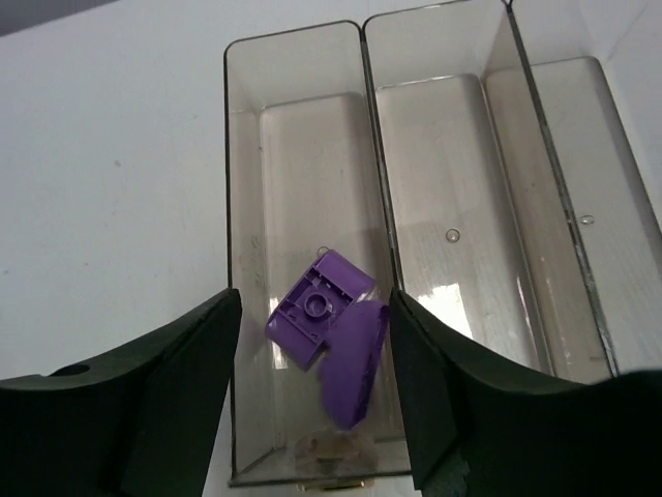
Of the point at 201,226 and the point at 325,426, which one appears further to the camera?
the point at 201,226

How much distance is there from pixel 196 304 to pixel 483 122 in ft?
0.715

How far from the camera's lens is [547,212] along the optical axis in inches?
7.86

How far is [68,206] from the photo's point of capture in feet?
0.938

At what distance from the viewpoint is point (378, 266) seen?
245 millimetres

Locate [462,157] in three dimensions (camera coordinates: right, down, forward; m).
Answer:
(0.084, -0.062, 0.257)

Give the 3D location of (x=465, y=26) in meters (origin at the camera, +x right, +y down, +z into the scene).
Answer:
(0.077, -0.131, 0.230)

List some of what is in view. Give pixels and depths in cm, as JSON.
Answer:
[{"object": "containers", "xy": [310, 156], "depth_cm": 27.2}]

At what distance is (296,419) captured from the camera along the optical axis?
225mm

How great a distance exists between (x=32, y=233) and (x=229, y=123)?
18.0cm

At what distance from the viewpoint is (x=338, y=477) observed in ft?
0.519

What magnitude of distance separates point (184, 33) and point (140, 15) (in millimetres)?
48

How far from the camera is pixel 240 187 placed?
0.830 ft

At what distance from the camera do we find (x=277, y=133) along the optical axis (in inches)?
11.02

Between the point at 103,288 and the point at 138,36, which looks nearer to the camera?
the point at 103,288

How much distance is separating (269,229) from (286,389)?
0.099 m

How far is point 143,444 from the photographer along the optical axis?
2.84 inches

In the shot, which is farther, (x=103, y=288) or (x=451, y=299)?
(x=103, y=288)
